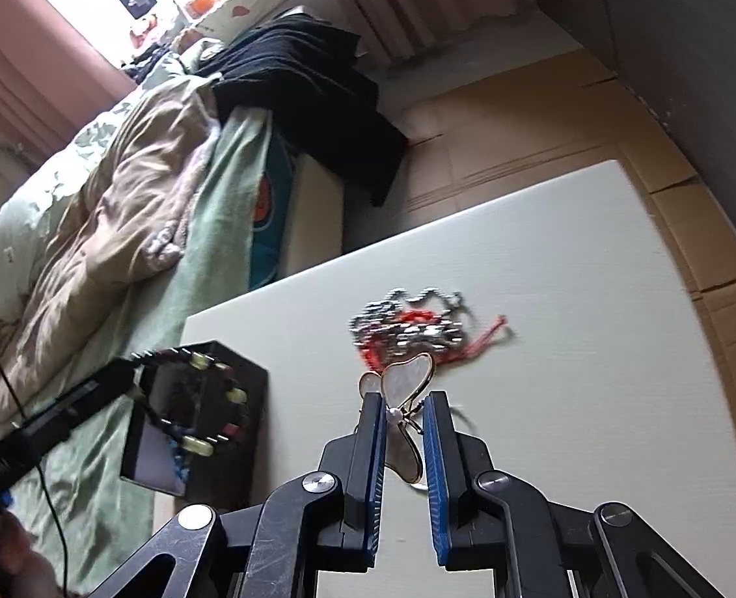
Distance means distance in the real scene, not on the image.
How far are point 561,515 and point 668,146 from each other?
37.59 inches

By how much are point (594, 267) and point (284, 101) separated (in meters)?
0.759

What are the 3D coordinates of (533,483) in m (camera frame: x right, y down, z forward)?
(0.082, 0.093, 0.173)

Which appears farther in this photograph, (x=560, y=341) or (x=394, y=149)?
(x=394, y=149)

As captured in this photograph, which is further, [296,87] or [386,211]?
[386,211]

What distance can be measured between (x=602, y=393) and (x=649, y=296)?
2.42 inches

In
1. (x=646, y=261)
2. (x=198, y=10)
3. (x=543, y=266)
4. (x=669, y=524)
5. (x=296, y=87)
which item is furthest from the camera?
(x=198, y=10)

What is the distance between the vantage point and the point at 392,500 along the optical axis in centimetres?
20.9

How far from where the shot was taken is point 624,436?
157mm

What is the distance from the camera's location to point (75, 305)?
53.7 cm

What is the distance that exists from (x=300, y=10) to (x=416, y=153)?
2.308 ft

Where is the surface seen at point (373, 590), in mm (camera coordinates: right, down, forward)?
(0, 165, 184)

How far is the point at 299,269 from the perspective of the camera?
2.289 ft

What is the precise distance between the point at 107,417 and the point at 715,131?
1.056 metres

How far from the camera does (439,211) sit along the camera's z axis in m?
0.930

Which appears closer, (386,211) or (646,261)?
(646,261)

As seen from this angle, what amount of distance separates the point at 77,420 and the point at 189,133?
0.683 metres

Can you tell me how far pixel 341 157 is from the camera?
935 mm

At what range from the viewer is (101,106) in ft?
4.790

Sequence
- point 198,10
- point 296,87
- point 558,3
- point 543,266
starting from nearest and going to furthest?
point 543,266 → point 296,87 → point 558,3 → point 198,10

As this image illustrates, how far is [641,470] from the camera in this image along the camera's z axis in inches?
5.69

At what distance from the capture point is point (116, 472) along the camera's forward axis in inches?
14.22

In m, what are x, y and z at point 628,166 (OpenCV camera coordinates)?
(0.559, -0.292, 0.702)
